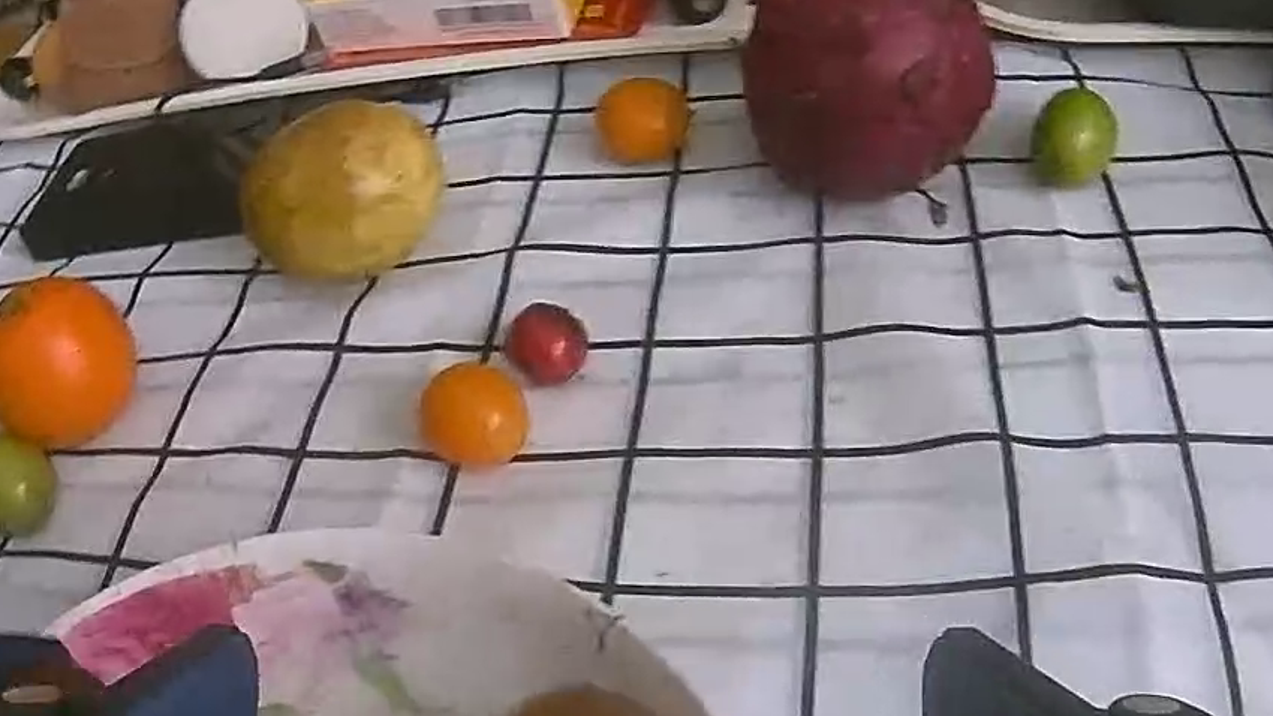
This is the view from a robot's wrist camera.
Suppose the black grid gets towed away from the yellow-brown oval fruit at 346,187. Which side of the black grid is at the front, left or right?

right

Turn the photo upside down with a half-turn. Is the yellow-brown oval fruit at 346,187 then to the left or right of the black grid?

right

